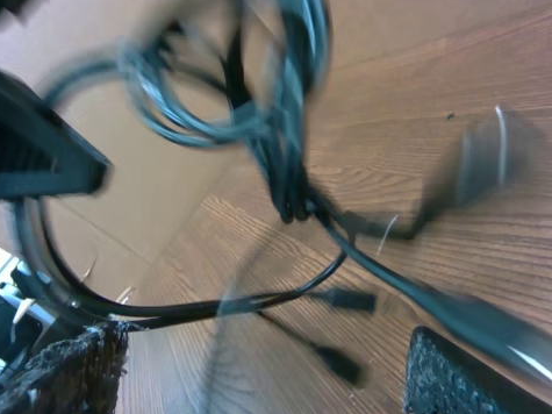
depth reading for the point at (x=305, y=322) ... 39.9 cm.
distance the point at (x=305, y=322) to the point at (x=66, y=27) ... 77.1 cm.
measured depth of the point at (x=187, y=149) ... 91.7 cm.
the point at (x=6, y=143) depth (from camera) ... 15.7 cm.
